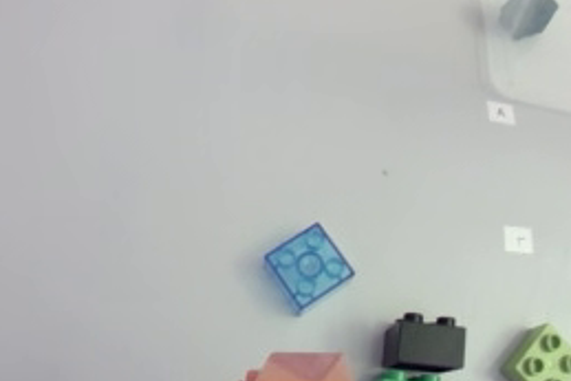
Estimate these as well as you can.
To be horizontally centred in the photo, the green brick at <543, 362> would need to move left.
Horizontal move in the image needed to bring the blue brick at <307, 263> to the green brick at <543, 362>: right.
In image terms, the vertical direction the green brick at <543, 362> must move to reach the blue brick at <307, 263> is up.
